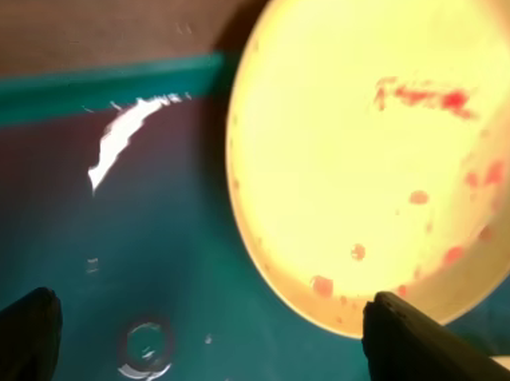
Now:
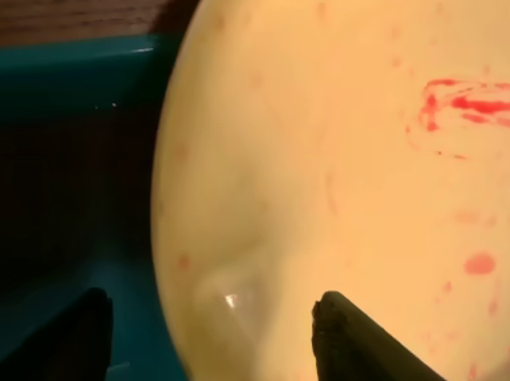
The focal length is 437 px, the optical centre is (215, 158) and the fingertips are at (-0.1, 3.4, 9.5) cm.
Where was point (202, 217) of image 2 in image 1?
[246, 157]
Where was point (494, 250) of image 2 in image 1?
[427, 189]
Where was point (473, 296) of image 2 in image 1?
[414, 219]
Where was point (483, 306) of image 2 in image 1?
[422, 227]
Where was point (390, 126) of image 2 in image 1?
[356, 109]
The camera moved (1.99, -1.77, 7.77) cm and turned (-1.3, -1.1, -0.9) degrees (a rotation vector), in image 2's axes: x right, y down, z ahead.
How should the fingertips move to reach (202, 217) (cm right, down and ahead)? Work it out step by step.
Same point in image 1: (246, 157)
Lens distortion: small
With the camera's turn undone = (246, 157) rotated by (1.3, 1.1, 0.9) degrees = (255, 148)
Shift in y = 148 - 217 = -69 px
Pixels from centre = 148 - 158 = -10 px
Depth = (focal length · move down - pixels from centre · move ahead) / shift = (437 · (-1.77) - (-10) · 7.77) / (-69) = (-773.49 - (-77.7)) / (-69) = -695.79 / (-69) = 10.1 cm
Right of the camera = (x - centre x) · depth / focal length = (202 - 215) · 10.1 / 437 = -0.3 cm
Down from the camera = (y - centre y) · depth / focal length = (217 - 158) · 10.1 / 437 = 1.4 cm
From the fingertips = (right, down, depth) - fingertips = (-0.3, 1.4, 10.1) - (-0.1, 3.4, 9.5) = (-0.2, -2.0, 0.6) cm
Between the fingers? maybe
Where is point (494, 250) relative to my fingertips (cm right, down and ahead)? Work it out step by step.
Same point in image 1: (427, 189)
Lens distortion: small
With the camera's turn undone = (427, 189) rotated by (1.3, 1.1, 0.9) degrees = (437, 183)
Shift in y = 183 - 250 = -67 px
Pixels from centre = 183 - 158 = 25 px
Depth = (focal length · move down - pixels from centre · move ahead) / shift = (437 · (-1.77) - 25 · 7.77) / (-67) = (-773.49 - 194.25) / (-67) = -967.74 / (-67) = 14.4 cm
Right of the camera = (x - centre x) · depth / focal length = (494 - 215) · 14.4 / 437 = 9.2 cm
Down from the camera = (y - centre y) · depth / focal length = (250 - 158) · 14.4 / 437 = 3.0 cm
From the fingertips = (right, down, depth) - fingertips = (9.2, 3.0, 14.4) - (-0.1, 3.4, 9.5) = (9.3, -0.4, 4.9) cm
Between the fingers? no
